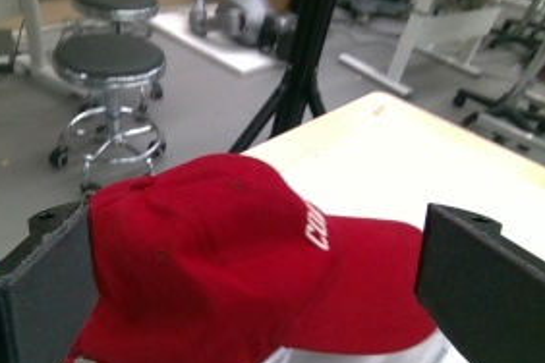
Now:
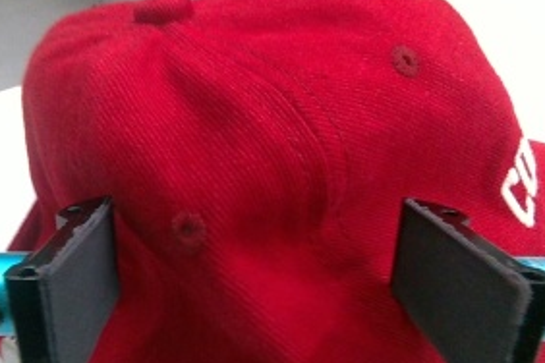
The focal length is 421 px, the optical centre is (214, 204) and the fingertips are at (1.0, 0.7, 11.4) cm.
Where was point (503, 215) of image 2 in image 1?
[310, 244]
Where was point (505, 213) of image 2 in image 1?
[311, 244]
